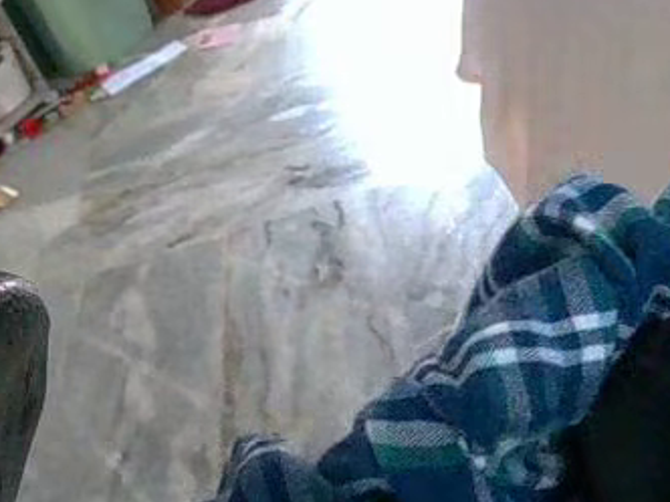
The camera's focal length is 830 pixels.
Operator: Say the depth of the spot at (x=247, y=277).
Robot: 142.8 cm
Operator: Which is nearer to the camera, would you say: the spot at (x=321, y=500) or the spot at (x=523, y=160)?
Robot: the spot at (x=321, y=500)
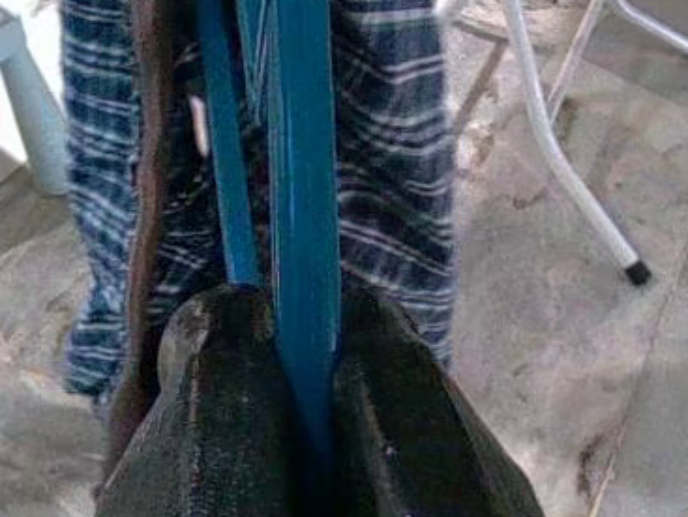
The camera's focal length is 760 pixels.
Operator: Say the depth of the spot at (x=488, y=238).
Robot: 108.6 cm
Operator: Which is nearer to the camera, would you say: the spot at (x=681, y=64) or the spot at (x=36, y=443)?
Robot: the spot at (x=36, y=443)
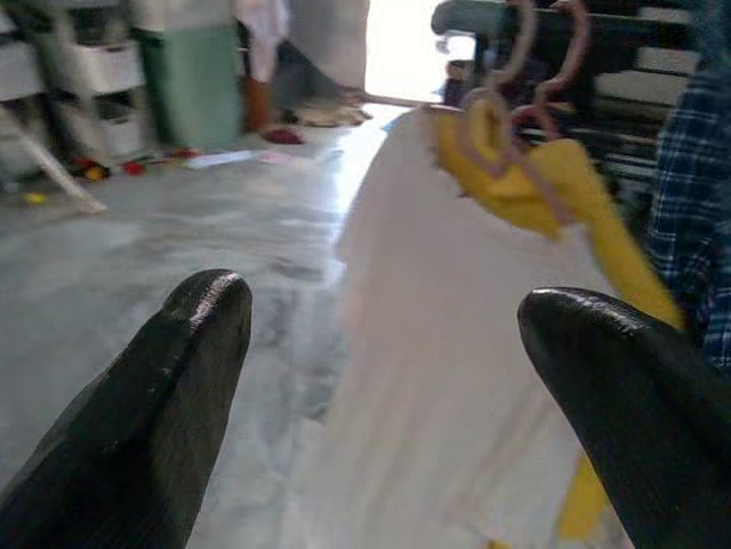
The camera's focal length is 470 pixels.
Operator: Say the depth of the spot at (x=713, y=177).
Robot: 34.0 cm
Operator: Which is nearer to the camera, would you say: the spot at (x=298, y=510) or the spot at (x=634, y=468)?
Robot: the spot at (x=634, y=468)
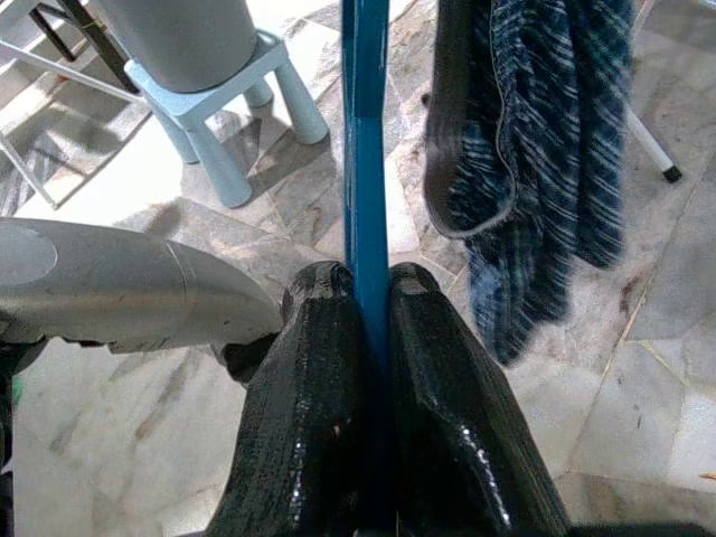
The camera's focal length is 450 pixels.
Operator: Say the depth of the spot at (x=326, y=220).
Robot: 108.0 cm
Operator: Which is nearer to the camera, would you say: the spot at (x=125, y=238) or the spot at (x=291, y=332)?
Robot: the spot at (x=291, y=332)
